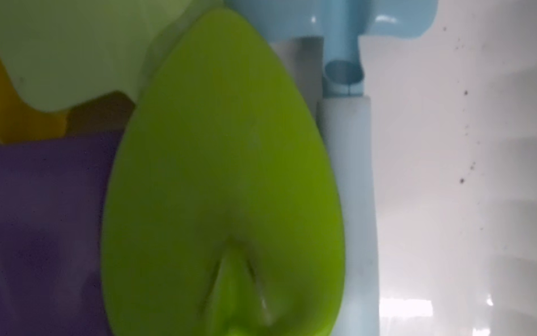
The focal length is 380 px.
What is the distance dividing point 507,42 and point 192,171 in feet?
0.37

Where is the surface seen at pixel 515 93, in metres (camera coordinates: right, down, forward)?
(0.085, -0.023, 0.130)

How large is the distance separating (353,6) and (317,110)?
0.094 ft

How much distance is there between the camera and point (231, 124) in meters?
0.10

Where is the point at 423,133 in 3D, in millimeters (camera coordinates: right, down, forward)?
(57, -11, 139)

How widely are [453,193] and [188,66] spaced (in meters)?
0.10

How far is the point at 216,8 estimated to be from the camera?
0.380 ft

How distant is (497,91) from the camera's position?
134 mm

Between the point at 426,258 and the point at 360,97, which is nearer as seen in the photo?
the point at 360,97

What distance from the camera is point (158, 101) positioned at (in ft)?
0.33

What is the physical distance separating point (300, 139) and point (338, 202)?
0.02 meters

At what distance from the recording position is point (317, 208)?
0.340 ft

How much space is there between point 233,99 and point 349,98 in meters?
0.04

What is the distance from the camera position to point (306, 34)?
114 mm

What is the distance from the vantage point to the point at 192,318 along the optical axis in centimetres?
9.7

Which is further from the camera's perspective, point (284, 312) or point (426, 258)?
point (426, 258)

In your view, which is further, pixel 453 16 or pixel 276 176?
pixel 453 16

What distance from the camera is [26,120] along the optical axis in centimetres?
10.4

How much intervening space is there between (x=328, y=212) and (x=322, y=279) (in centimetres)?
1.8

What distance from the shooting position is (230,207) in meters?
0.10

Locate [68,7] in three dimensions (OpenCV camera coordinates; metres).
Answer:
(-0.048, -0.036, 0.102)
